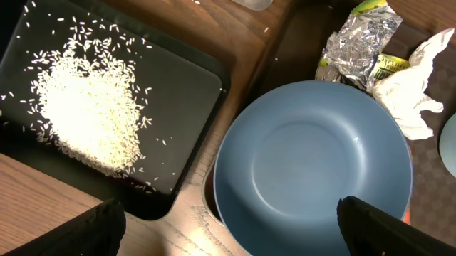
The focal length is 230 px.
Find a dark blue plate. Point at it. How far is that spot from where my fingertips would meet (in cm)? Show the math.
Where the fingertips would meet: pixel (227, 210), depth ≈ 9.5 cm
Dark blue plate: pixel (314, 149), depth ≈ 27.7 cm
Ahead = object depth − fingertip depth = 27.7 − 9.5 = 18.2 cm
Right of the fingertips ≈ 10.2 cm
Down from the fingertips ≈ -0.9 cm
Distance = √(ahead² + right² + down²) = √(18.2² + 10.2² + (-0.9)²) = 20.9 cm
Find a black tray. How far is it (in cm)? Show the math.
Pixel: (186, 75)
Edge pixels: (54, 176), (128, 17)
Size in pixels = √((128 − 54)² + (176 − 17)²) = 175 px
Physical size ≈ 19.8 cm
Depth = focal length × physical size / size in pixels = 230 × 19.8 / 175 = 26.0 cm
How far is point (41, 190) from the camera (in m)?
0.284
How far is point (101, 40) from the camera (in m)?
0.268
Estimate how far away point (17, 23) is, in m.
0.265
